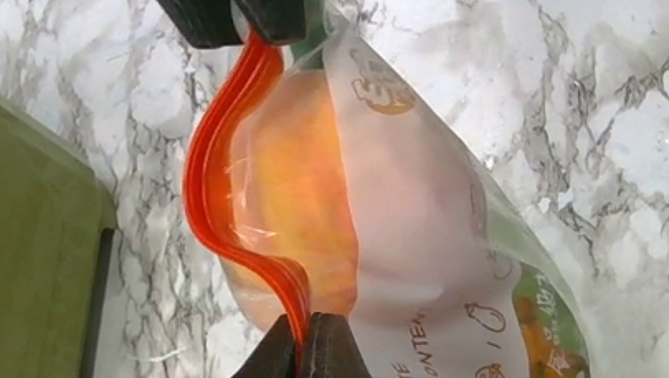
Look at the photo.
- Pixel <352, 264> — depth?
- approximately 162 mm
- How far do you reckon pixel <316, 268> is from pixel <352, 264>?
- approximately 8 mm
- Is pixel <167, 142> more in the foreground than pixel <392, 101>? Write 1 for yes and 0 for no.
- 0
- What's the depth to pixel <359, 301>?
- approximately 161 mm
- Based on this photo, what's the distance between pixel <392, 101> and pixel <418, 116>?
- approximately 9 mm
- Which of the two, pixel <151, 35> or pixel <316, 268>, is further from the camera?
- pixel <151, 35>
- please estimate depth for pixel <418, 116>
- approximately 178 mm
